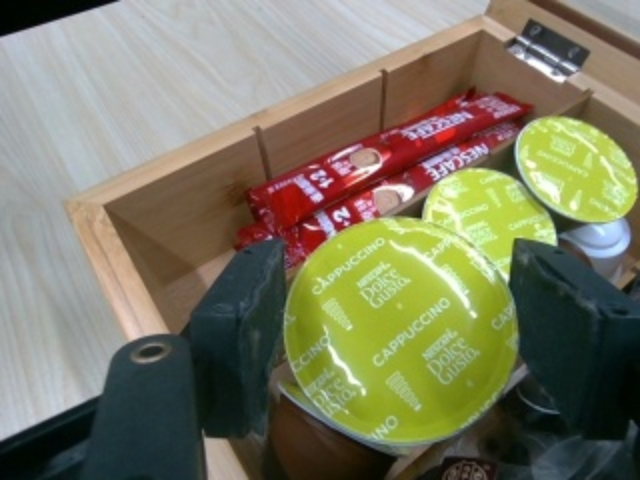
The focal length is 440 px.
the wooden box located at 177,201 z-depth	190 mm.
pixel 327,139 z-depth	216 mm.
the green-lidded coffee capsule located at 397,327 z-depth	84 mm.
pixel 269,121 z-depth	192 mm.
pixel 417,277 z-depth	89 mm.
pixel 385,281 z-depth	89 mm.
